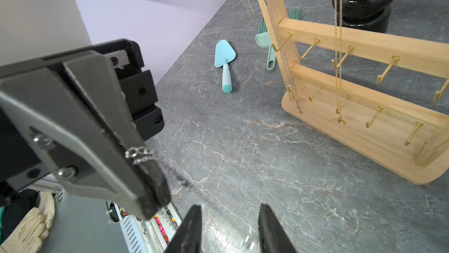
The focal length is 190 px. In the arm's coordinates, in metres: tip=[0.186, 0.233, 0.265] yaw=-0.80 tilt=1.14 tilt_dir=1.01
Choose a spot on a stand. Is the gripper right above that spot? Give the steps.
Stand: at (378, 150)
Where the gripper would land: (305, 241)
Gap right in the picture ≈ 0.132 m
Gap up in the picture ≈ 0.107 m
Picture right, in the arm's axes = (cos(yaw), sin(yaw)) = (cos(-0.80), sin(-0.80)) = (0.697, -0.717)
Picture up, in the arm's axes = (-sin(yaw), cos(yaw)) = (0.717, 0.697)
Move = gap right × picture right + gap up × picture up = 0.132 × (0.697, -0.717) + 0.107 × (0.717, 0.697) = (0.169, -0.020) m
New position = tip + move = (0.186, 0.233) + (0.169, -0.020) = (0.355, 0.213) m
Length of the move = √(0.169² + (-0.020)²) = 0.170 m
Lined up (within 0.02 m)? 0.170 ≥ 0.02, so no
